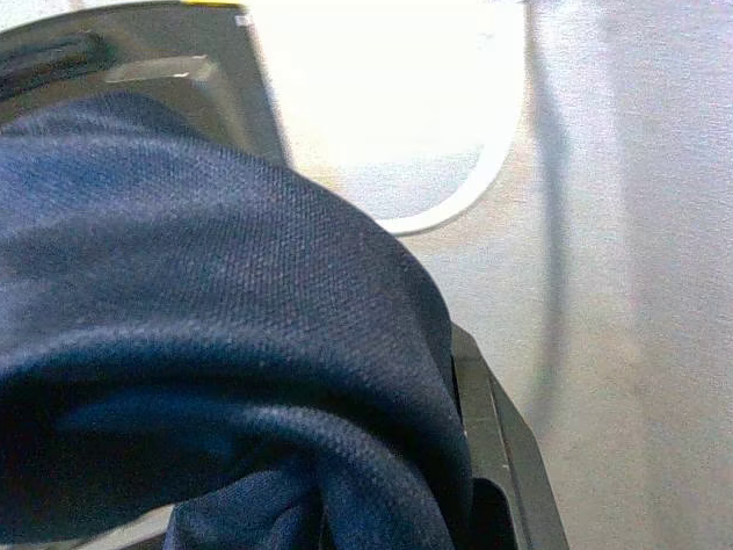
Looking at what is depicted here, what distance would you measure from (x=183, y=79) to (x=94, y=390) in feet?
1.244

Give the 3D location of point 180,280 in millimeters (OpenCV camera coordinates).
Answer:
(-23, 1, 59)

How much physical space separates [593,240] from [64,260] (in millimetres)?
549

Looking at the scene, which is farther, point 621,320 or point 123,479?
point 621,320

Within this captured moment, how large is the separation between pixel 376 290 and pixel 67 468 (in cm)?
5.0

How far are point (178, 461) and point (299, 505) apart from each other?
0.062ft

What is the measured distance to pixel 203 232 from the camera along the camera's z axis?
61mm

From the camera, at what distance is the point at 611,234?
516 millimetres

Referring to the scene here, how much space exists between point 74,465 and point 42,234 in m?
0.032

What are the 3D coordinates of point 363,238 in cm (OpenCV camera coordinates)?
(0.0, -0.5, 6.8)

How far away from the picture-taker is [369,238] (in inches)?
2.70

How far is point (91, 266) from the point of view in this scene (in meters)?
0.060

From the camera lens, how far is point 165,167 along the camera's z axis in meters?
0.065

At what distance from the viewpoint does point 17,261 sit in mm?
62

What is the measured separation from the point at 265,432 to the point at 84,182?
0.042 m

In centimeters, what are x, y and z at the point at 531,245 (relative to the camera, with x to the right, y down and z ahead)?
(18.9, -3.4, 53.6)

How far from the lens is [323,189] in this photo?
7.1 centimetres

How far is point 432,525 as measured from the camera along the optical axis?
2.42 inches

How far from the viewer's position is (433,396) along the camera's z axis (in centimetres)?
6.1

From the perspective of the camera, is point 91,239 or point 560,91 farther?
point 560,91

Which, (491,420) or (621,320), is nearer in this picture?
(491,420)
